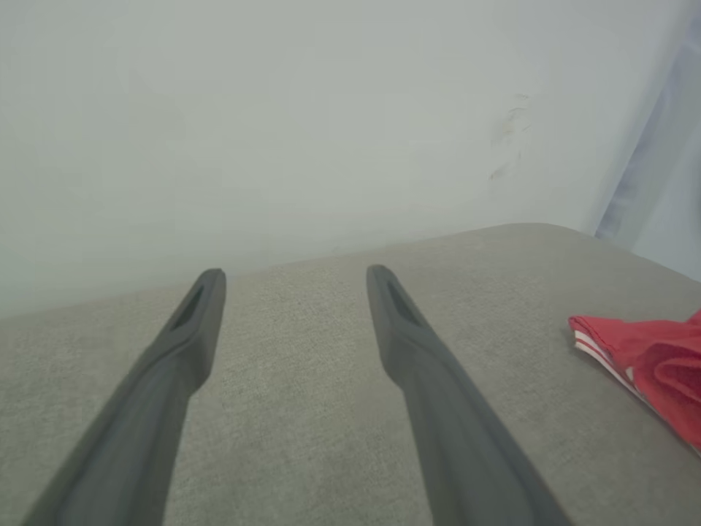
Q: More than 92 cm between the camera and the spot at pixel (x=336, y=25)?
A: No.
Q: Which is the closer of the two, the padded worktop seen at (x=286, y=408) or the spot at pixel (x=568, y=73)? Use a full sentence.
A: The padded worktop seen at (x=286, y=408) and the spot at pixel (x=568, y=73) differ in depth, and the closer of them is the padded worktop seen at (x=286, y=408).
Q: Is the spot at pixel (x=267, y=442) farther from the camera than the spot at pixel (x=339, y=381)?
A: No.
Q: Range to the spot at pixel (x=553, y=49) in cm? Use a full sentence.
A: Relative to the camera, the spot at pixel (x=553, y=49) sits at a depth of 66.2 cm.
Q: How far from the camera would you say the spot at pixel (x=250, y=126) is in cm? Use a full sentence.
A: The picture puts the spot at pixel (x=250, y=126) at a depth of 44.6 cm.
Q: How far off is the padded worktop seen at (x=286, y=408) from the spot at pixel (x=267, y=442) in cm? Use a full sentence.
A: The real-world distance between the spot at pixel (x=267, y=442) and the padded worktop seen at (x=286, y=408) is approximately 2.4 cm.
